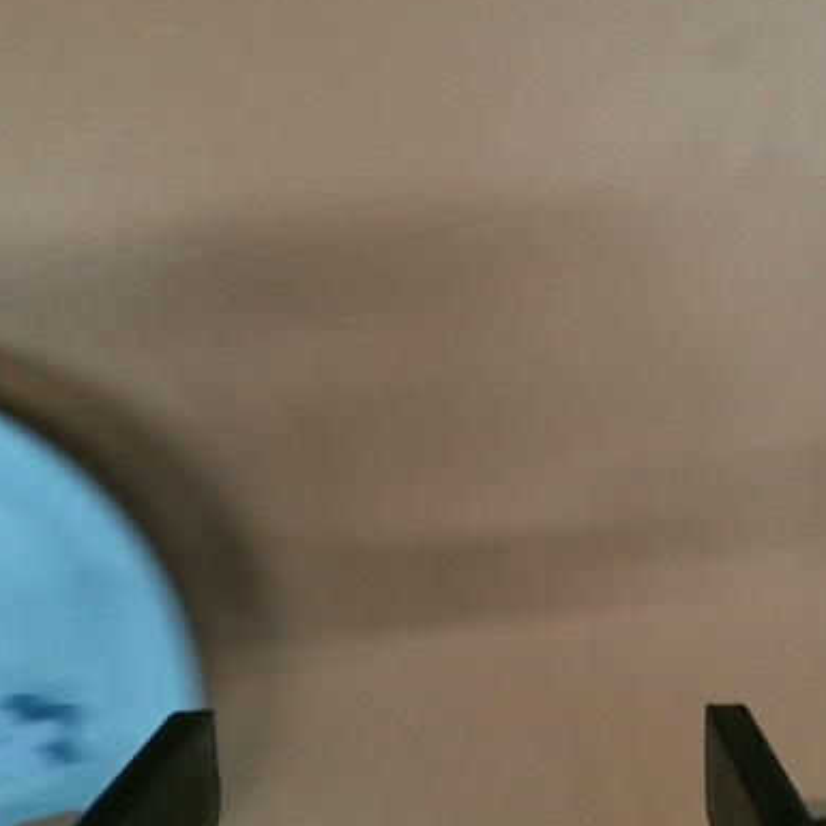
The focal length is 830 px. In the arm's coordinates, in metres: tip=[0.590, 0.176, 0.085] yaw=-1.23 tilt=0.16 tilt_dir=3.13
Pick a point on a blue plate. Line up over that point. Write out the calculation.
Blue plate: pixel (7, 636)
Spot straight below the gripper: (492, 541)
Gap right in the image ≈ -0.151 m
Gap up in the image ≈ -0.031 m
Image right, in the arm's axes = (cos(yaw), sin(yaw)) = (cos(-1.23), sin(-1.23)) = (0.334, -0.942)
Image up, in the arm's axes = (-sin(yaw), cos(yaw)) = (0.942, 0.334)
Move = gap right * image right + gap up * image up = -0.151 * (0.334, -0.942) + (-0.031) * (0.942, 0.334) = (-0.080, 0.132) m
Target = tip + move = (0.590, 0.176) + (-0.080, 0.132) = (0.510, 0.308) m
Distance to move = sqrt((-0.080)^2 + 0.132^2) = 0.154 m
Already lined up (within 0.02 m)? 0.154 >= 0.02, so no
